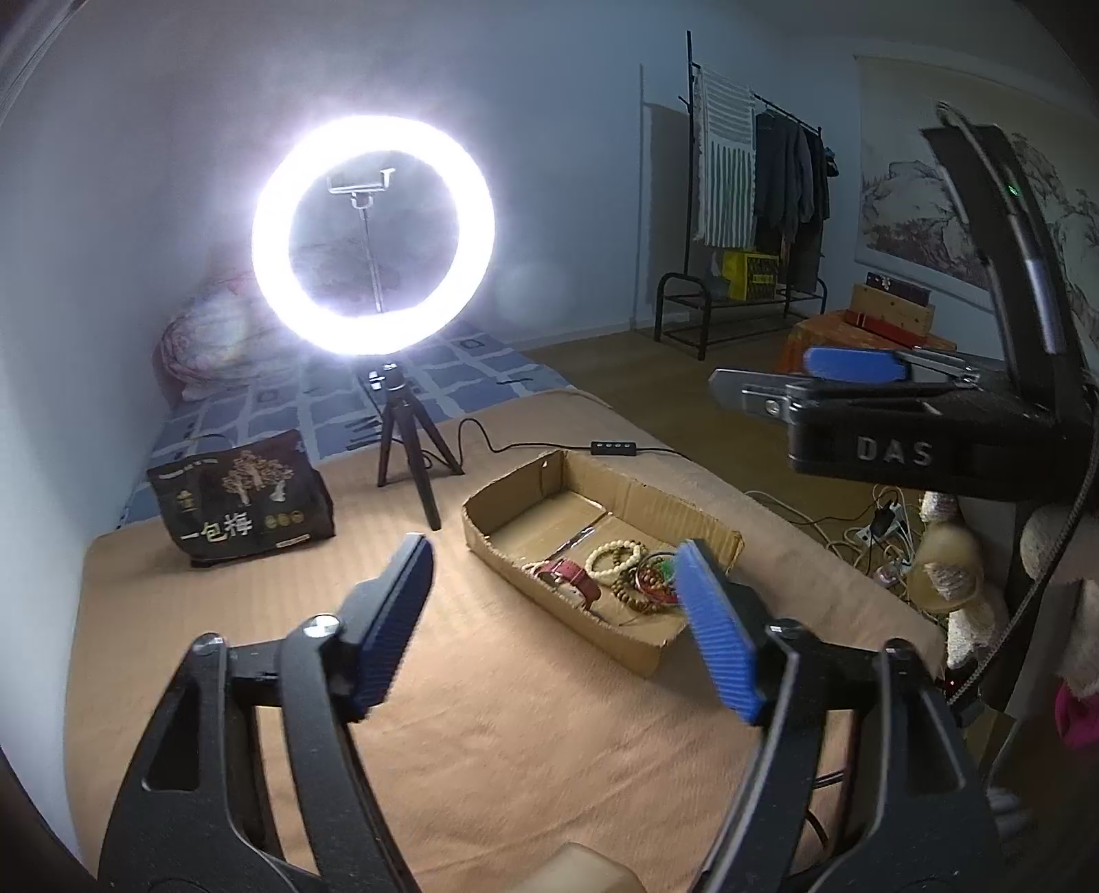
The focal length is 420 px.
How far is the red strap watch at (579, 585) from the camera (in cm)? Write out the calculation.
Actual size ~ 5.8 cm
Opposite edges: (545, 562), (598, 598)
Size in the image = sqrt((598 - 545)**2 + (598 - 562)**2) = 64 px
Depth = focal length * actual size / size in the image = 420 * 5.8 / 64 = 38.1 cm
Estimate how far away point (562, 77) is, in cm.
142.6
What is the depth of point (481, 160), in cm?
147.4
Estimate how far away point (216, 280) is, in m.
0.834
